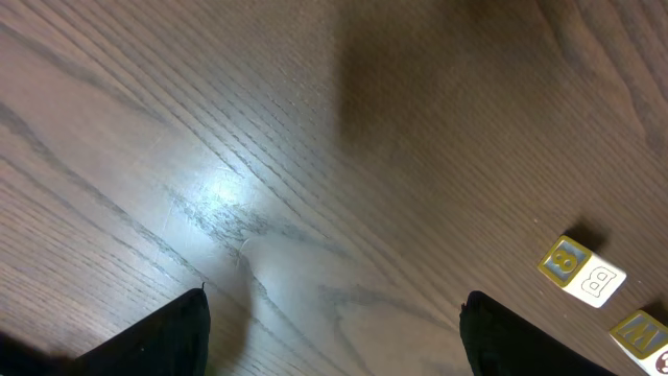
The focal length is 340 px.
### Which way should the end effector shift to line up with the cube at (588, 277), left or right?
Right.

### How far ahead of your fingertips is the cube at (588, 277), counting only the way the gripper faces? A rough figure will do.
94 millimetres.

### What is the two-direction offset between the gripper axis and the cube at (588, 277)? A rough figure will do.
Right: 158 millimetres, down: 70 millimetres.

